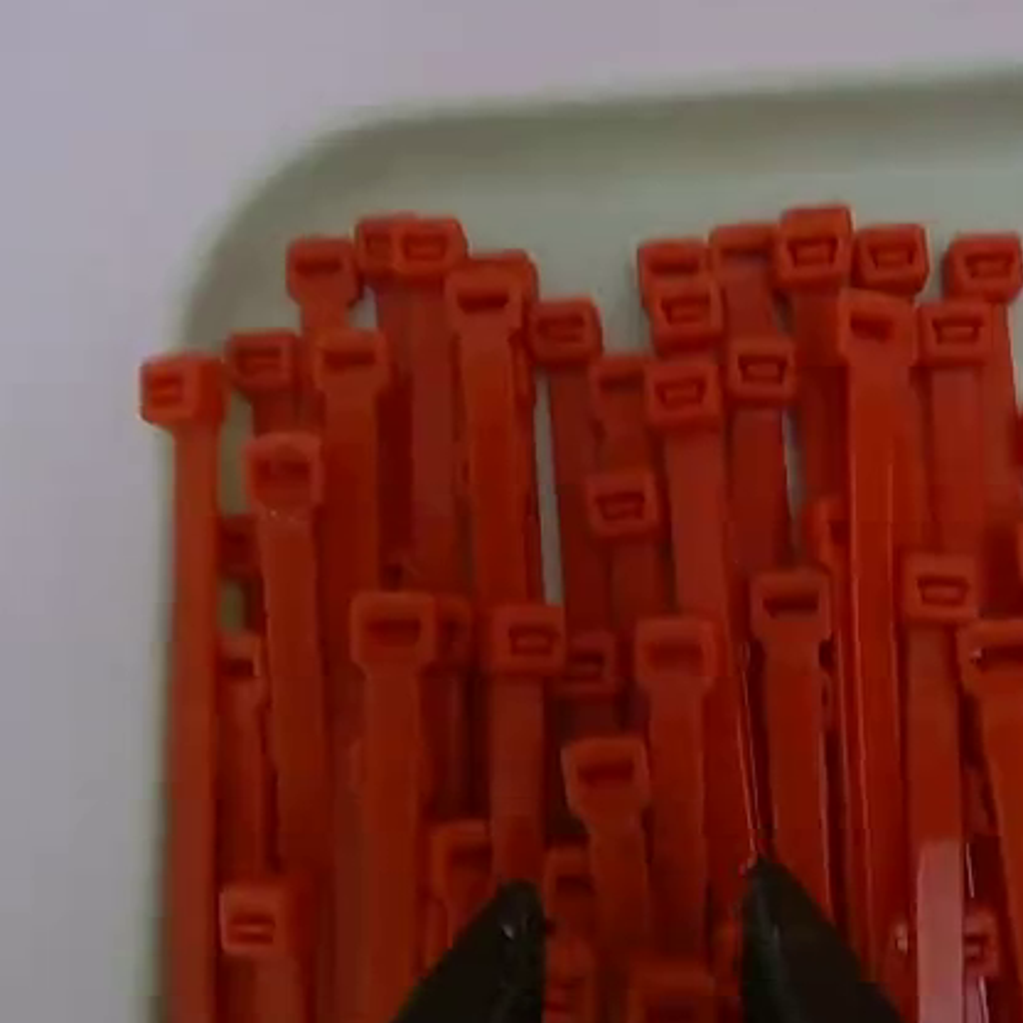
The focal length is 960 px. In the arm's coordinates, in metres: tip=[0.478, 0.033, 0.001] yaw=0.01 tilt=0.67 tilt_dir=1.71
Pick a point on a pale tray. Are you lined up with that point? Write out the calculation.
Pale tray: at (571, 158)
Where the gripper would land if it went straight down: (657, 905)
Error right in the image ≈ -0.010 m
Error up in the image ≈ 0.095 m
Image right, in the arm's axes = (cos(yaw), sin(yaw)) = (cos(0.01), sin(0.01)) = (1.000, 0.010)
Image up, in the arm's axes = (-sin(yaw), cos(yaw)) = (-0.010, 1.000)
Move = error right · image right + error up · image up = -0.010 · (1.000, 0.010) + 0.095 · (-0.010, 1.000) = (-0.011, 0.095) m
Goal = tip + move = (0.478, 0.033) + (-0.011, 0.095) = (0.467, 0.128) m
Length of the move = √((-0.011)² + 0.095²) = 0.096 m
Lined up (within 0.02 m)? 0.096 ≥ 0.02, so no
